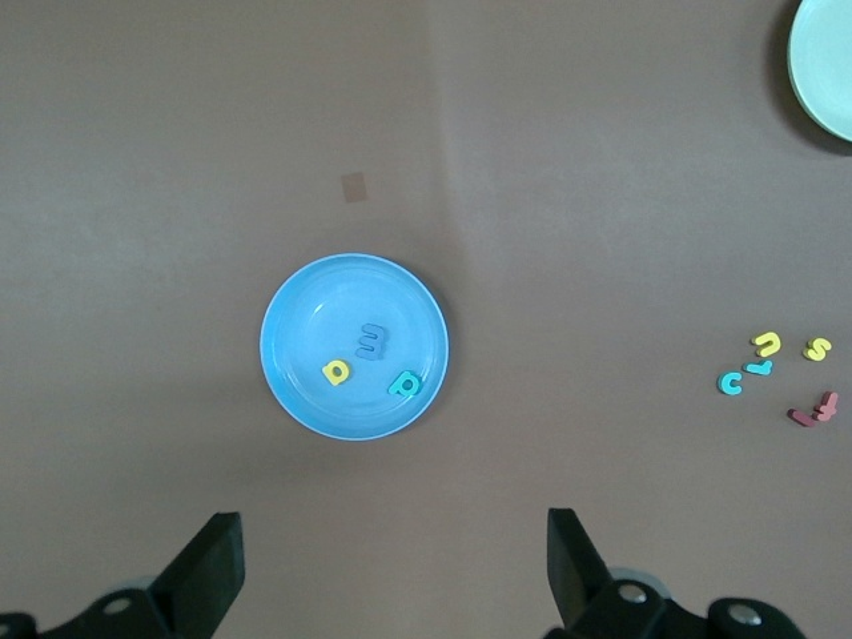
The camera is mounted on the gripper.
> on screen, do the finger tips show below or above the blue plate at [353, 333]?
below
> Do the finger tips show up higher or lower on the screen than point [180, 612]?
higher
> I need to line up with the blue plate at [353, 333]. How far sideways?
left: 73 mm
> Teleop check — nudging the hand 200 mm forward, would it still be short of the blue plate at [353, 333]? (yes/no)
yes
